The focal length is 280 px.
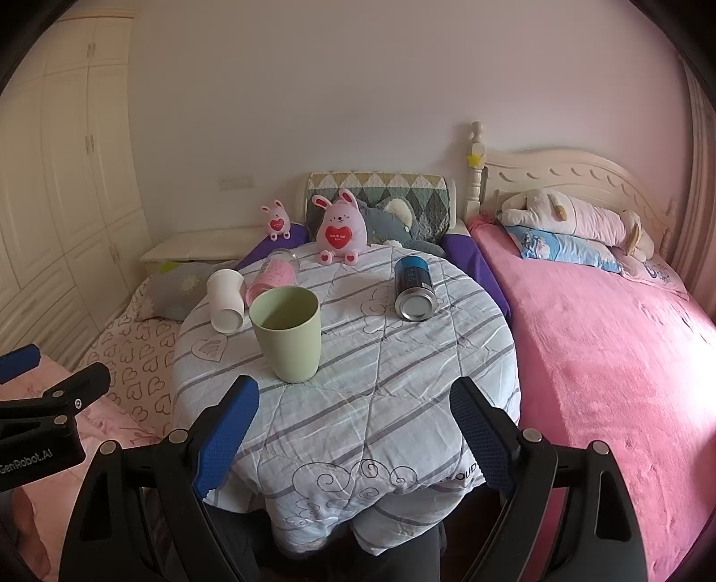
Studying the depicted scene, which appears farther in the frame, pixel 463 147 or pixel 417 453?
pixel 463 147

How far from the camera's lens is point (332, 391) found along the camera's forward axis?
0.319 m

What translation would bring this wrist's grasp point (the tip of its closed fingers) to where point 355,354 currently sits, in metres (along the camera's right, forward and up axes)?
(0.002, 0.240, -0.028)

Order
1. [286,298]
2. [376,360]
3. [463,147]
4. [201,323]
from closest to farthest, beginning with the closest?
[286,298], [376,360], [201,323], [463,147]

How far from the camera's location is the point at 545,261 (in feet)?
3.002

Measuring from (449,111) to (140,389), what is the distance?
5.929 feet

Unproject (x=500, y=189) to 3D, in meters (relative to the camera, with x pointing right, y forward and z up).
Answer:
(0.750, 1.160, 0.597)

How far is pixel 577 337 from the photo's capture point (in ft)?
1.847

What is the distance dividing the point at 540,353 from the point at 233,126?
5.671ft

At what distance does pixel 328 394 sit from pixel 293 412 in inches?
1.84

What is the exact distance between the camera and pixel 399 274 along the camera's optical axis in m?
0.448

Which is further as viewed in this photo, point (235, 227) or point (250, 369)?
point (235, 227)

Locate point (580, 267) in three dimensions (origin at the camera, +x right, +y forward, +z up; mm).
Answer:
(985, 886, 170)

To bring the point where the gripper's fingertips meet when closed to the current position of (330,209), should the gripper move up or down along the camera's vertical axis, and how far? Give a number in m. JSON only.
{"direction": "up", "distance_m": 0.251}

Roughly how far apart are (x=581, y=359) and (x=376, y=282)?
55.1 centimetres

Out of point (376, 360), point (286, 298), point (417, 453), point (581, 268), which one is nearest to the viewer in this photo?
point (417, 453)

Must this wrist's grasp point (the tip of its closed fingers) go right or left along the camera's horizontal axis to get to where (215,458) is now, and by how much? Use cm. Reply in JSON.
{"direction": "left", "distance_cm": 4.5}

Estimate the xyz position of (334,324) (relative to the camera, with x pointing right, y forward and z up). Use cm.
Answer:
(-2.9, 42.4, -2.6)

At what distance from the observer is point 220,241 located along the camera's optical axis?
1.437m

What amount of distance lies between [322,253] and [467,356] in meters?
0.369

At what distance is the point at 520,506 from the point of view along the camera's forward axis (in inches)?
1.77

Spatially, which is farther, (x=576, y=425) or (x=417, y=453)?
(x=576, y=425)

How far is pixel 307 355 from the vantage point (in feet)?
0.993

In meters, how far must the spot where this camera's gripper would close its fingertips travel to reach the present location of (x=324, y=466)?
0.169

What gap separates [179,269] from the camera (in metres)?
1.198

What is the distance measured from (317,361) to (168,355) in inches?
37.67

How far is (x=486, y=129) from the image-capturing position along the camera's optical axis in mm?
1033
